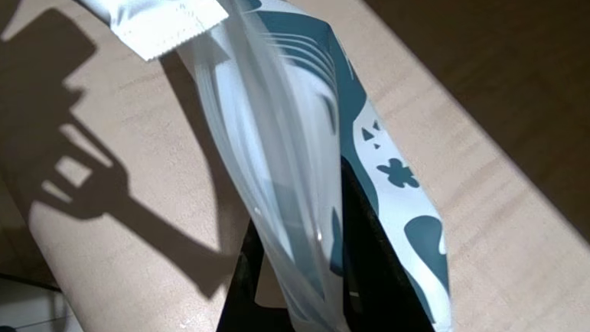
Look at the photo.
Query: Estimate the distance between the camera and the spot at (193, 255).
a: 218 mm b: 103 mm
Result: a
Query: Camera-wise, the spot at (217, 235) or the spot at (386, 46), which is closer?
a: the spot at (386, 46) b: the spot at (217, 235)
Result: b
Query: The spot at (217, 235) to the spot at (400, 50), how far?
a: 93 mm b: 60 mm c: 143 mm d: 220 mm
Result: c
